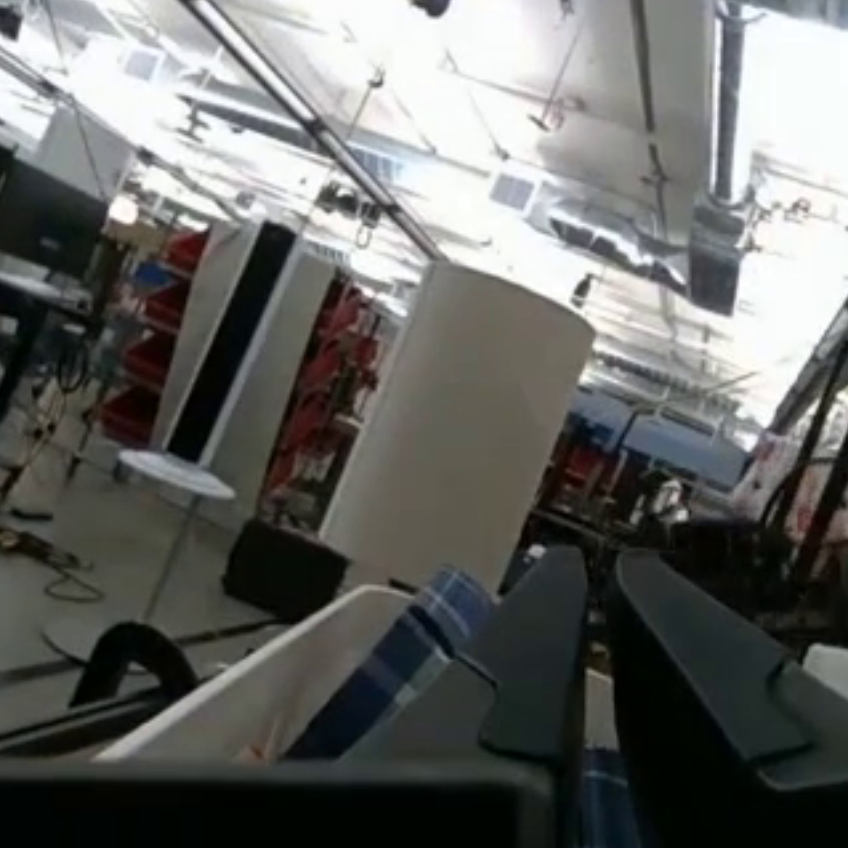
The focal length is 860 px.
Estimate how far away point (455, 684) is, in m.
0.070
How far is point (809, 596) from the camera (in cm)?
60.4
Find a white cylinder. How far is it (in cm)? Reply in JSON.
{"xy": [495, 346], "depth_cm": 65.8}
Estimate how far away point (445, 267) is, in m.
0.672
